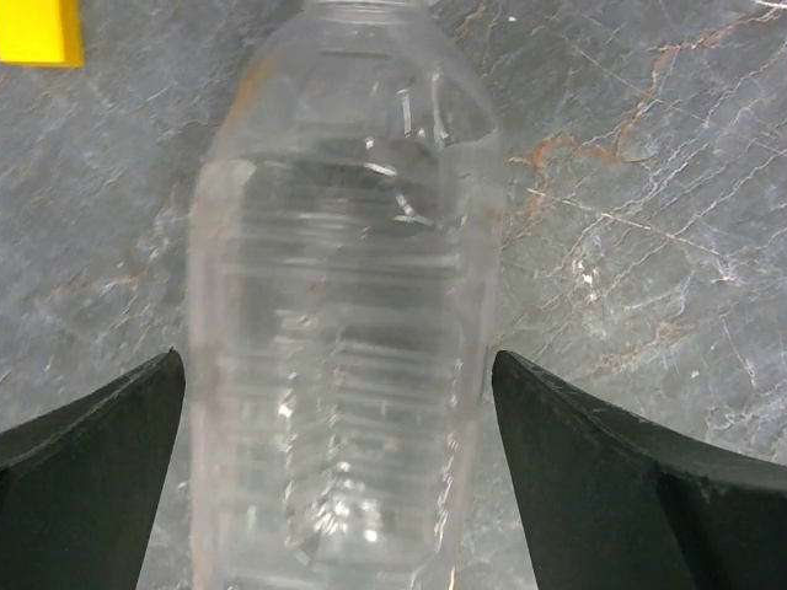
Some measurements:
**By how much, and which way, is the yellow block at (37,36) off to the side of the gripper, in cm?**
Left: 10.2 cm

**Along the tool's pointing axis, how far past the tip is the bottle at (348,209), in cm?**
About 6.1 cm

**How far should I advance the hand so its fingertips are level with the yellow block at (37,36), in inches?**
About 4.0 in

